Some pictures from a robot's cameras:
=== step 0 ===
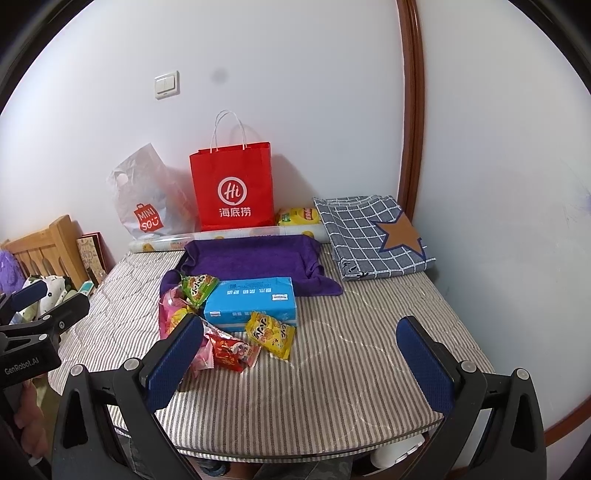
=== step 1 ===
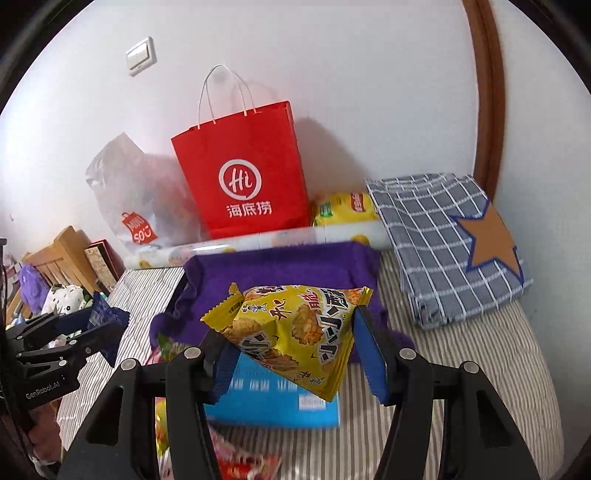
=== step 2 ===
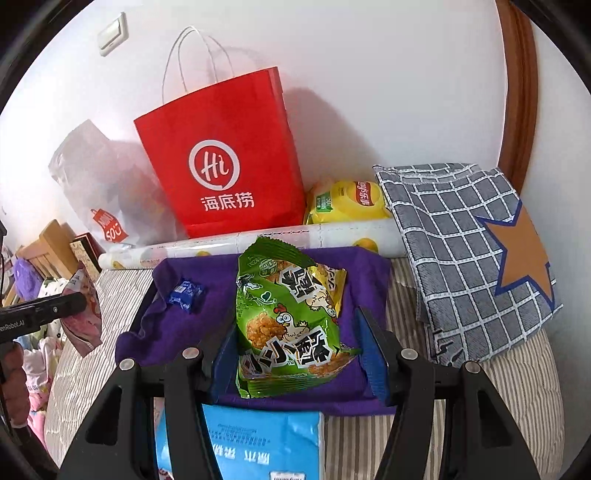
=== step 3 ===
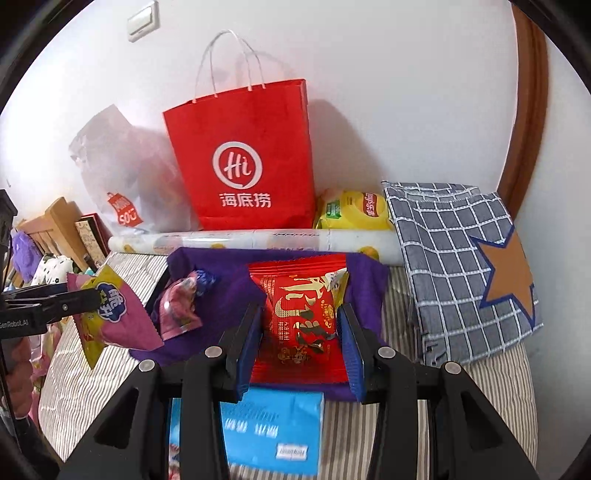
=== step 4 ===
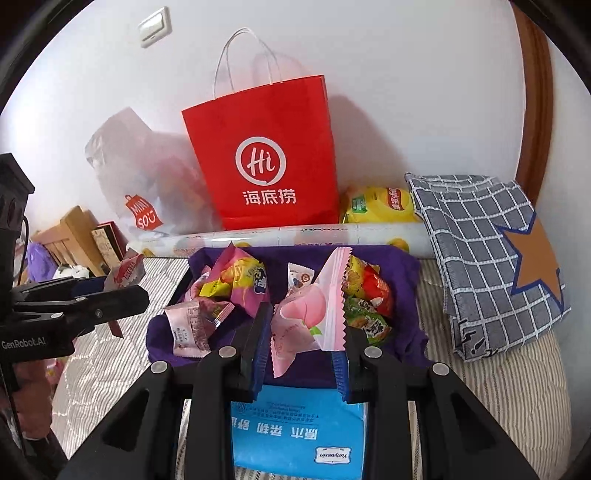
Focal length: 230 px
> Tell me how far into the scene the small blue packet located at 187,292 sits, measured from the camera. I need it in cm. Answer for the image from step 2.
30.5
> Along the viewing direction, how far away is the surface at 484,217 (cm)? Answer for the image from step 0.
41.0
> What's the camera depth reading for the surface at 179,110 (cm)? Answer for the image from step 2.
23.0
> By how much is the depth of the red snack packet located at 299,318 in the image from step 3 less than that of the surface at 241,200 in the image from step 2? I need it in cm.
23.4
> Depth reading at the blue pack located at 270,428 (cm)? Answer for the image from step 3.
15.4
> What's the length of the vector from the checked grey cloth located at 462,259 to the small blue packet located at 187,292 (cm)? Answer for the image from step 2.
39.0
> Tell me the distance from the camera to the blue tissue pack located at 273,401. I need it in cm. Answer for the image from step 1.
18.3
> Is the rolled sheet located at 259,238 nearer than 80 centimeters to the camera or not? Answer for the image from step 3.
yes
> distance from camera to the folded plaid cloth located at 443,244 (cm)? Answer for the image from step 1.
33.7
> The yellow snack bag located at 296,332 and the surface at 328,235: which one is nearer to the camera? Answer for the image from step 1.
yellow snack bag located at 296,332
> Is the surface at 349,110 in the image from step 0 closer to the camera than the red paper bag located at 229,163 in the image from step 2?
no
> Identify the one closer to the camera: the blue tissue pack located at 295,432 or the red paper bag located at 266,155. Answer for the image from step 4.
blue tissue pack
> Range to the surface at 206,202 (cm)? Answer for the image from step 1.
43.6
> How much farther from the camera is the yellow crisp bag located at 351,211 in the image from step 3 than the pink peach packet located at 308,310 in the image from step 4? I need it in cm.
30.4
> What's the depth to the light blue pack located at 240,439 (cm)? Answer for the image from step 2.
12.9
